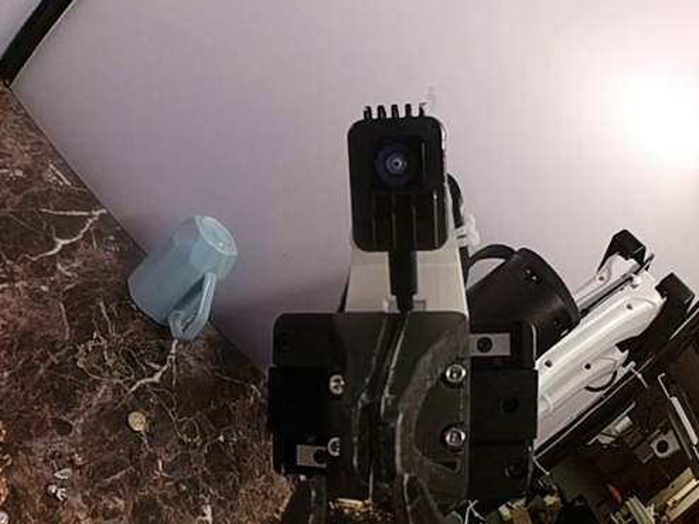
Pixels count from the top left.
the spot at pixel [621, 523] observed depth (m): 3.32
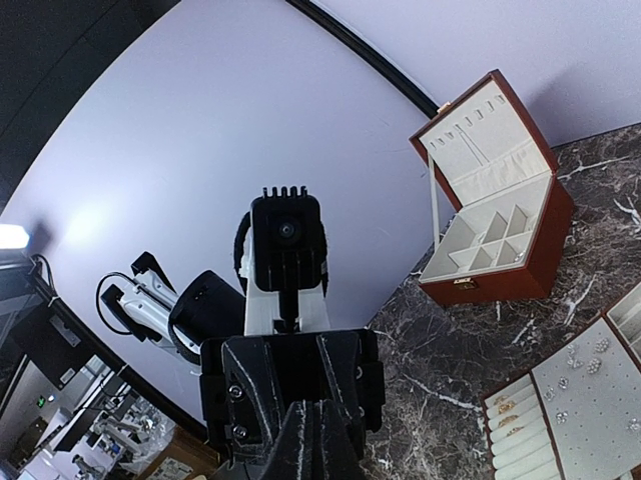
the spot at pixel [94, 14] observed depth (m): 1.84
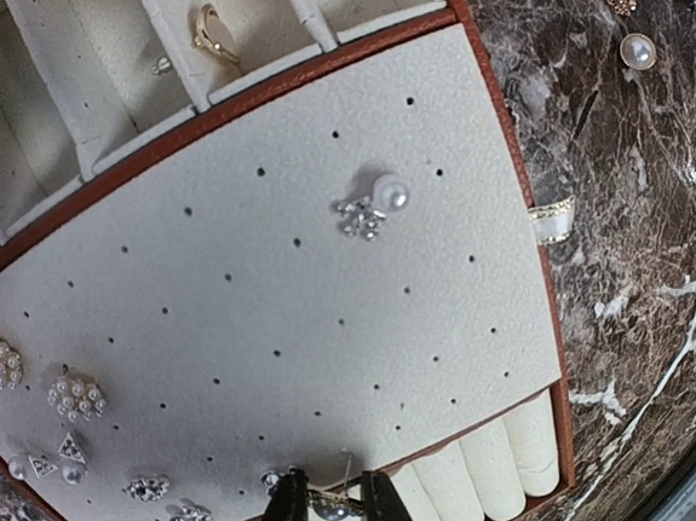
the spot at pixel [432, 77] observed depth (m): 0.07
